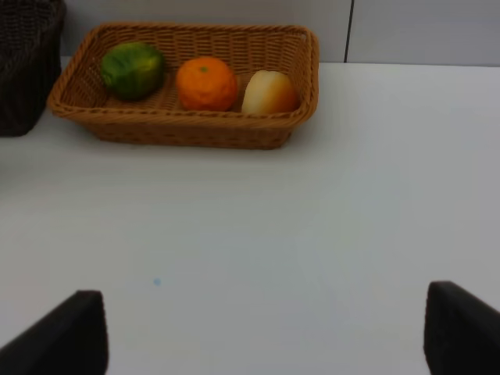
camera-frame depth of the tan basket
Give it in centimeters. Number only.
51.7
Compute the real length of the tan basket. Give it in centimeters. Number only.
29.6
